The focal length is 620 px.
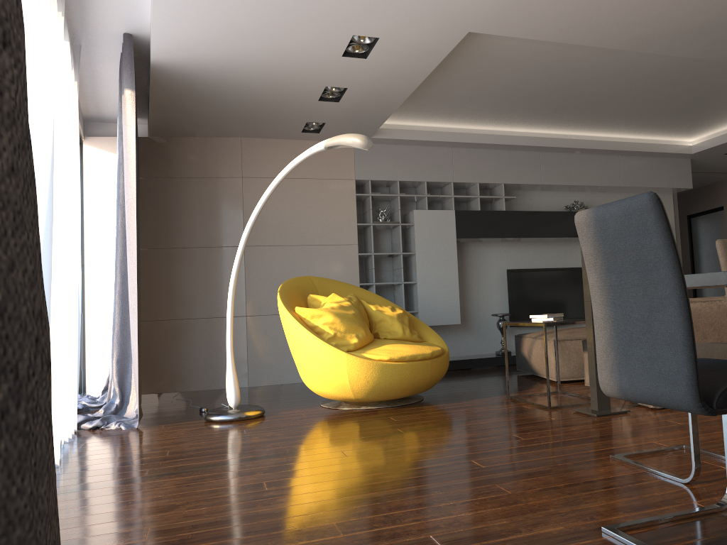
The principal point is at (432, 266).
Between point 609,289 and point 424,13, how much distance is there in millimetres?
2669

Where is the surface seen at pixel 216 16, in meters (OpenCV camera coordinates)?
(-1.29, -1.50, 3.75)

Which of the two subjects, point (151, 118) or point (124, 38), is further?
point (151, 118)

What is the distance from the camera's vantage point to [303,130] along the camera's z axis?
6.25 meters

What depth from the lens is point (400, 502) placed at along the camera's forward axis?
2259 mm

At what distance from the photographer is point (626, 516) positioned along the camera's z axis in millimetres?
2000

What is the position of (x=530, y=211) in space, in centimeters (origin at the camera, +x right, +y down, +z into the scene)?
(116, -64, 738)

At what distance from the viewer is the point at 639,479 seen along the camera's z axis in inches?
94.4

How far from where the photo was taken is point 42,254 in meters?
2.63

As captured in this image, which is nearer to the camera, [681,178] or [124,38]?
[124,38]

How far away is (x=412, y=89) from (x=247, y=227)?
73.0 inches

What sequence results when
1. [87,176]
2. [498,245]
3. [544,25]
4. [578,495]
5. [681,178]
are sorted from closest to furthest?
1. [578,495]
2. [544,25]
3. [87,176]
4. [498,245]
5. [681,178]

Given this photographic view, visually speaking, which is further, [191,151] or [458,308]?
[458,308]

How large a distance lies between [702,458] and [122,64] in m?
4.41

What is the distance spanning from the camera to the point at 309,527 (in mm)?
2036

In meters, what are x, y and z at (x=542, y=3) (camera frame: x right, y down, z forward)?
(0.67, -1.59, 3.78)

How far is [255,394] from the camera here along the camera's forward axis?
18.1 ft

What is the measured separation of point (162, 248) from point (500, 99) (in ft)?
11.8

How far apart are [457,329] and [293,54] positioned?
3944mm

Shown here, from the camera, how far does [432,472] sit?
104 inches

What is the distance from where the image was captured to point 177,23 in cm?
381

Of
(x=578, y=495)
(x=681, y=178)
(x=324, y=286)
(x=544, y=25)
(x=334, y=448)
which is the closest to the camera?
(x=578, y=495)

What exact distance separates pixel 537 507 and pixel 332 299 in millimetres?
2969
